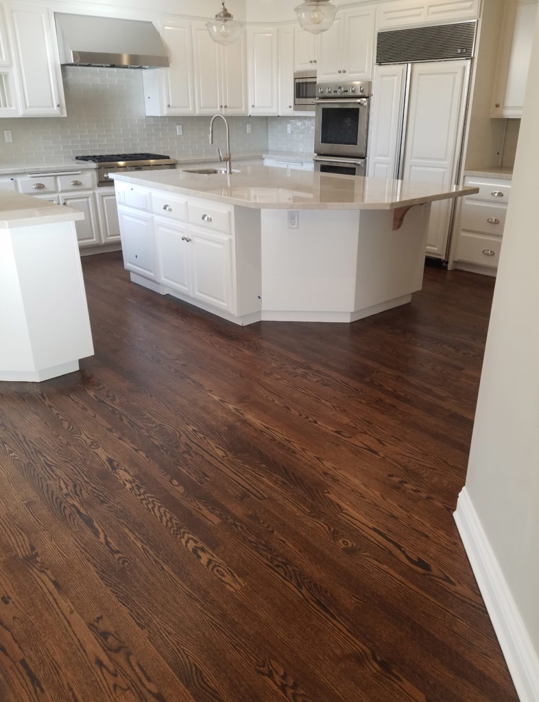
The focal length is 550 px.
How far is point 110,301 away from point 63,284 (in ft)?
4.60

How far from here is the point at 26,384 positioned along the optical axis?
300cm

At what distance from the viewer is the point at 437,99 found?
4.76 m

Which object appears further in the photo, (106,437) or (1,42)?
(1,42)

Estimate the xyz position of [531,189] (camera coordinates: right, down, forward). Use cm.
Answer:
(71, -44, 150)

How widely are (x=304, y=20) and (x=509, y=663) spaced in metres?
3.82

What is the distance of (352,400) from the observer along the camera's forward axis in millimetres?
2820

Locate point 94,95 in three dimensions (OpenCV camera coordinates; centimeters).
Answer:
(-183, -268, 577)

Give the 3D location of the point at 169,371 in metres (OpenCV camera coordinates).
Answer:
(-0.57, 0.12, 3.13)

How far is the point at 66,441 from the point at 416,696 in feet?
5.75

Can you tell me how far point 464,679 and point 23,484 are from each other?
5.58ft

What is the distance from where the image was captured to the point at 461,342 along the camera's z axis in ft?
11.6

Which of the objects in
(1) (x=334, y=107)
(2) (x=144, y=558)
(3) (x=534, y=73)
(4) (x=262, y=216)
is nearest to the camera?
(3) (x=534, y=73)

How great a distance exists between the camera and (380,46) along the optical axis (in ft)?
16.7

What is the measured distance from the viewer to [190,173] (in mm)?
4496

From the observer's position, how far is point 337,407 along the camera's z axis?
108 inches

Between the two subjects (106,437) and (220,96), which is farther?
(220,96)

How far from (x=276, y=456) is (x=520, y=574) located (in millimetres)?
1107

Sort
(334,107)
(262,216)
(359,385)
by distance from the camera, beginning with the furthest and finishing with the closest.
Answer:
(334,107) > (262,216) > (359,385)

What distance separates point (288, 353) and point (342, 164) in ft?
10.4

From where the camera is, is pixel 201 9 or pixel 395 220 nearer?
pixel 395 220

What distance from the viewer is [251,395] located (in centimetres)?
286

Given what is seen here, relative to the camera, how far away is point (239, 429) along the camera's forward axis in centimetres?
255
